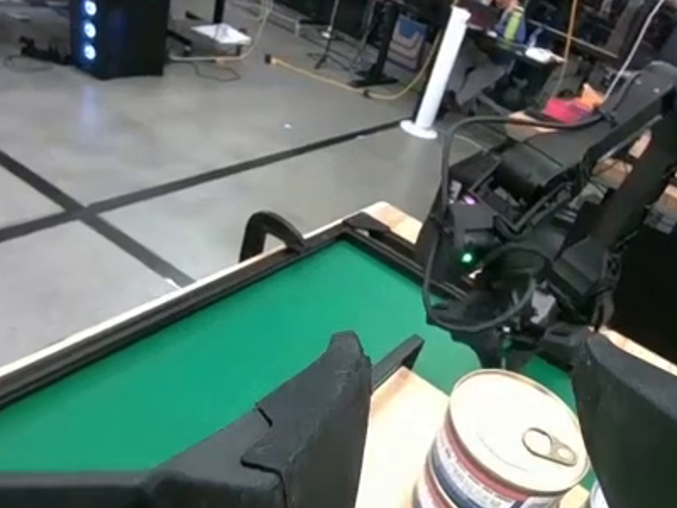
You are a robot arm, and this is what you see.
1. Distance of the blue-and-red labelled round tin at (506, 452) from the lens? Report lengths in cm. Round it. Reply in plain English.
The z-distance from the camera to the blue-and-red labelled round tin at (506, 452) is 30cm.
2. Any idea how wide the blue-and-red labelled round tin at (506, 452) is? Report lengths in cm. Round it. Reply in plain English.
For the blue-and-red labelled round tin at (506, 452), the width is 8cm.
